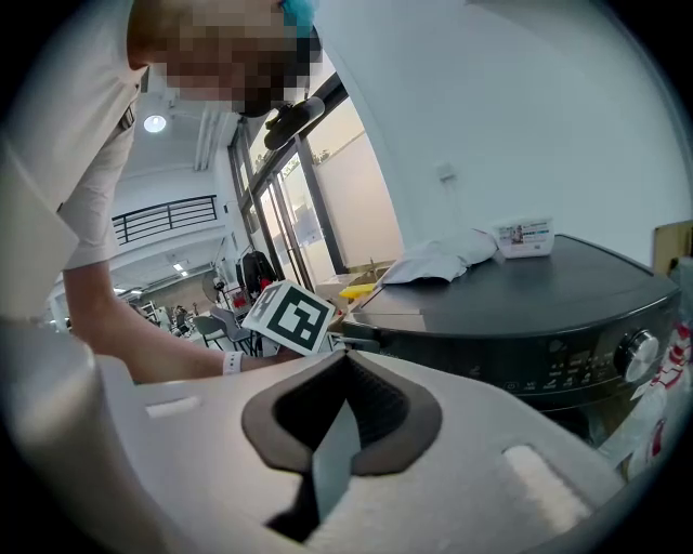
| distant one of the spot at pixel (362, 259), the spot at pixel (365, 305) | the spot at pixel (362, 259) |
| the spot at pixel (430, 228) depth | 88 cm |
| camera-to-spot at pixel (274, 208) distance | 233 cm |
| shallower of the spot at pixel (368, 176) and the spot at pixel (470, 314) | the spot at pixel (470, 314) |
